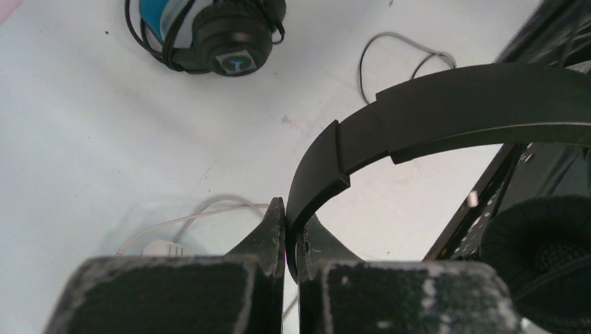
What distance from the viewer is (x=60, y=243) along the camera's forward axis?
415mm

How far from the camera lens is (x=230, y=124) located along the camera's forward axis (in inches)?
16.92

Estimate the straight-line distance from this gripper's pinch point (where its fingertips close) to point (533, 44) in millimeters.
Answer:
149

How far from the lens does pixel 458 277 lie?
0.033 meters

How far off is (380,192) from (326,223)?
3.38 inches

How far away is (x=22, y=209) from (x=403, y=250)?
538mm

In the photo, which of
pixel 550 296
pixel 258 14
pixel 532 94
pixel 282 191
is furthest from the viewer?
pixel 282 191

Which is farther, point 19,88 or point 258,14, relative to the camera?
point 19,88

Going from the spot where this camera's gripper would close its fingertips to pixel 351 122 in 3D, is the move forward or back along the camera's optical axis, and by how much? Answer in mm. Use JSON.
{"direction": "back", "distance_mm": 59}

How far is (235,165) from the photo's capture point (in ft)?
1.389

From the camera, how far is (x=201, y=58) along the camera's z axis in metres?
0.374

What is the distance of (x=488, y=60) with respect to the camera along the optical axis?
435 mm

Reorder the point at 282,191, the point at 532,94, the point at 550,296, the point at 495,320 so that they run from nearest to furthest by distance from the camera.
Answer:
the point at 495,320 → the point at 532,94 → the point at 550,296 → the point at 282,191

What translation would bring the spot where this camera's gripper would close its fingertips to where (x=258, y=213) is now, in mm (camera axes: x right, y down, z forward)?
(-52, 47, 266)

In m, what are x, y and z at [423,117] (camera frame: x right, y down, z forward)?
(0.032, -0.013, 0.075)

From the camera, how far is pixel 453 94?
2.98 inches

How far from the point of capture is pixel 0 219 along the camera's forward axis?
42.0 centimetres

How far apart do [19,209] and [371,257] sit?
49.9 centimetres

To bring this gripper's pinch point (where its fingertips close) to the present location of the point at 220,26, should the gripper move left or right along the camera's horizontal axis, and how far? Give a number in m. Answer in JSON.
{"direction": "left", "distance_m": 0.086}

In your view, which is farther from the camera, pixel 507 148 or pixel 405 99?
pixel 507 148

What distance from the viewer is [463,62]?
435mm

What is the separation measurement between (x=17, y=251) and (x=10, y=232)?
0.097ft

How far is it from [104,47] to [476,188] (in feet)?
1.900

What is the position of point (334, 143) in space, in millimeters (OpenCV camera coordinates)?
(11, -7, 91)

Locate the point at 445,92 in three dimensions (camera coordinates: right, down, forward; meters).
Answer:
(0.038, -0.019, 0.077)

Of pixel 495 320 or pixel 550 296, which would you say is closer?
pixel 495 320

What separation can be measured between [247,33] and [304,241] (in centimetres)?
32.2
